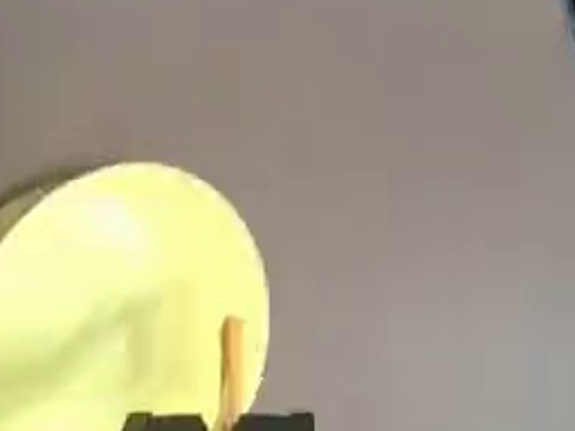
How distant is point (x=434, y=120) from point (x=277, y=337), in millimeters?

147mm.

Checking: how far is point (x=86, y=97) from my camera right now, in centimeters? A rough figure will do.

30cm.

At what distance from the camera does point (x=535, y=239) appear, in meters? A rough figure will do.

0.54m.

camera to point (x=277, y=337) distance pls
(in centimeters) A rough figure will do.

39cm.

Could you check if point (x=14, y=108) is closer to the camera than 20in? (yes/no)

Yes.

